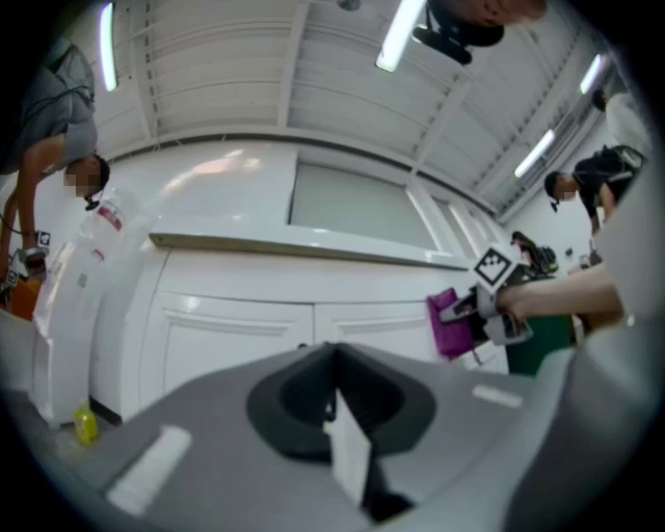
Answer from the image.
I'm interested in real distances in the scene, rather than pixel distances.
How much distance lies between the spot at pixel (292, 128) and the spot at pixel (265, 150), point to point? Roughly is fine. About 0.4m.
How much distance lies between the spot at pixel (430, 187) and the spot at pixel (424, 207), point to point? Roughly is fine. About 0.8m.
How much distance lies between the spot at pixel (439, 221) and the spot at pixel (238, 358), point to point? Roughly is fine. About 2.1m.
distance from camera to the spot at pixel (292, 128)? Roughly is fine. About 1.4m.
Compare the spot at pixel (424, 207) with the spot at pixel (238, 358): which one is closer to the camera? The spot at pixel (238, 358).
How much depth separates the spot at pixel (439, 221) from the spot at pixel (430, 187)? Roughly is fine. About 0.6m.
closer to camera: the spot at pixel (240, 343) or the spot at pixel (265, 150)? The spot at pixel (240, 343).
